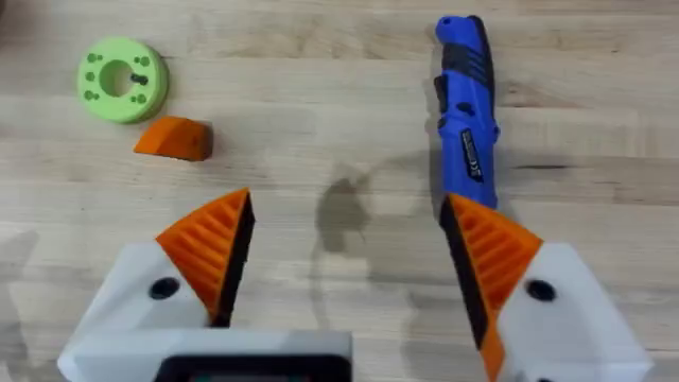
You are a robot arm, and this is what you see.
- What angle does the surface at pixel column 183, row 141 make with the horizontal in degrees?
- About 84 degrees.
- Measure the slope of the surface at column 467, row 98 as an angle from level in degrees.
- About 10 degrees.
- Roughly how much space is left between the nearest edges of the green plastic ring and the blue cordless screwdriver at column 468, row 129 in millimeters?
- About 270 millimeters.
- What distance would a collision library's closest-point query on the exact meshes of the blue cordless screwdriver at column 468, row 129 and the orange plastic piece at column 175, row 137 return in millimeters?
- About 225 millimeters.
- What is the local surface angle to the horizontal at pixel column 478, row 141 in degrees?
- About 17 degrees.
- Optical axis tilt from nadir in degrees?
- About 5 degrees.
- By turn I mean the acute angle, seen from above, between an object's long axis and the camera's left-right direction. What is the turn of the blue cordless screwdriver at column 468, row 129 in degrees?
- About 88 degrees.
